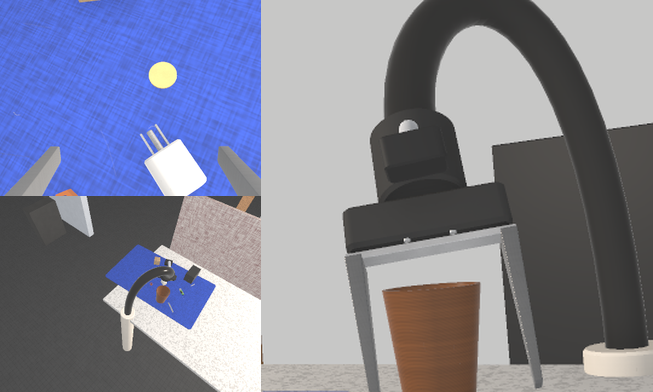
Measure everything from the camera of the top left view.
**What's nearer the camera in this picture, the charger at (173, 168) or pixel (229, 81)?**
I'd say the charger at (173, 168).

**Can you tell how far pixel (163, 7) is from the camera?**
It's roughly 21.1 centimeters from the lens.

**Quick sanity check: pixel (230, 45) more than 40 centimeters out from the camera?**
nope

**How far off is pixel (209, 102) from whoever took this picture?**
It's roughly 18.4 centimeters from the lens.

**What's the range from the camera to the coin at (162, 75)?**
It's roughly 19.3 centimeters from the lens.

